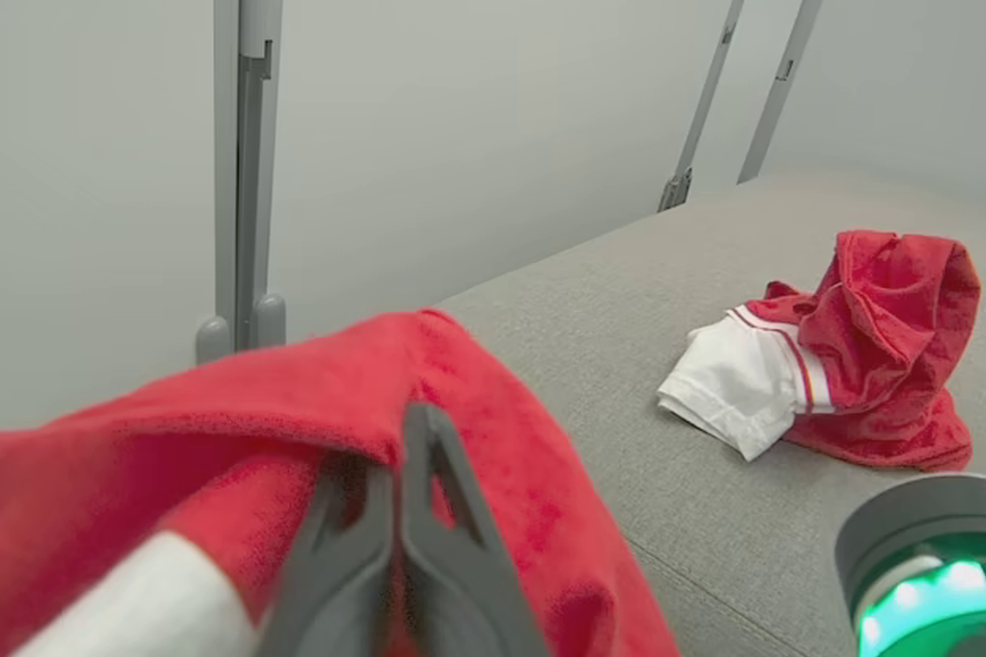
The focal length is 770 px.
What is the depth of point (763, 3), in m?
1.39
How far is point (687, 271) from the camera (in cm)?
70.7
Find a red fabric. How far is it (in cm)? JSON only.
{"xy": [883, 319], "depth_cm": 41.7}
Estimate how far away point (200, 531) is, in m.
0.09
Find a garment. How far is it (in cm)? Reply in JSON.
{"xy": [820, 366], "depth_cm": 45.1}
